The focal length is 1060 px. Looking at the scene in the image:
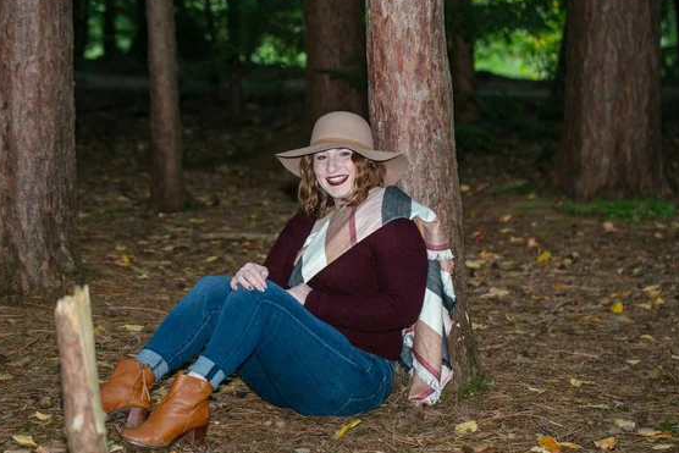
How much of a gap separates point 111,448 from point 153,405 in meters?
0.67

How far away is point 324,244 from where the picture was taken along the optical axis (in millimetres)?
4691

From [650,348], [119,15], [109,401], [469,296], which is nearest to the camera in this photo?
[109,401]

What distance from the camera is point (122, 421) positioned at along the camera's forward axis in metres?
4.62

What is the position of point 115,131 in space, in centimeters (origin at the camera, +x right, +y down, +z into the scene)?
(-343, -146, 1619)

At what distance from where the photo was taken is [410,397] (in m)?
4.83

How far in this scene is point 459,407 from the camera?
5.01m

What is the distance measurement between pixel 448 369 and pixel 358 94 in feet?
24.4

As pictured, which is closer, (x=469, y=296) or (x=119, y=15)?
(x=469, y=296)

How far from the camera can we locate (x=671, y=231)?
375 inches

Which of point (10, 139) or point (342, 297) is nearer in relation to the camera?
point (342, 297)

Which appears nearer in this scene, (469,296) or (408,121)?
(408,121)

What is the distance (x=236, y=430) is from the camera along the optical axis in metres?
4.70

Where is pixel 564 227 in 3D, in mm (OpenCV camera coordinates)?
(2068, 11, 9721)

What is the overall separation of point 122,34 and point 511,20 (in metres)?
12.6

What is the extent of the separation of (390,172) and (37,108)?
2587mm

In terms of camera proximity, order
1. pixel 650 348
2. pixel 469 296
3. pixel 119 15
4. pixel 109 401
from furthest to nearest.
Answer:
pixel 119 15
pixel 469 296
pixel 650 348
pixel 109 401

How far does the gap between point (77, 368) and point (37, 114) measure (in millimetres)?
3567

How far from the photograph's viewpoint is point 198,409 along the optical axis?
426 cm

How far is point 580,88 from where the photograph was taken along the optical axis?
1069 centimetres

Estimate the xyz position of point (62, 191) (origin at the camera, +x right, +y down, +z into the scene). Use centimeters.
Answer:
(-170, -22, 651)

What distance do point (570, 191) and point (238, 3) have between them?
6403 mm

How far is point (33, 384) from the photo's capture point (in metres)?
5.25
